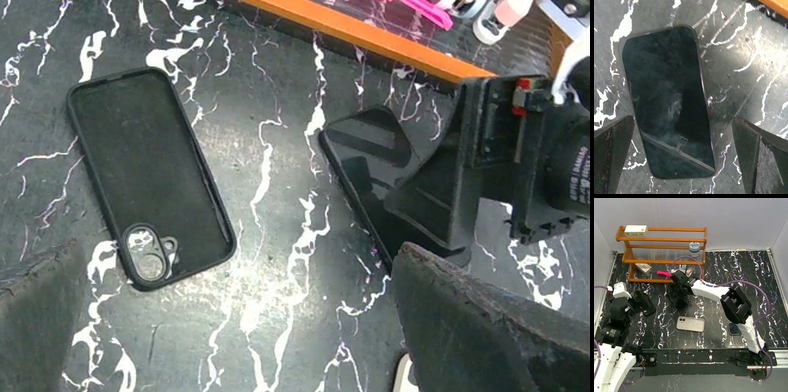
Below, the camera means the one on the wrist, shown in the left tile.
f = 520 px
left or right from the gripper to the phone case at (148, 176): left
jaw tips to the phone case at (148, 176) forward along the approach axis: 0.154 metres
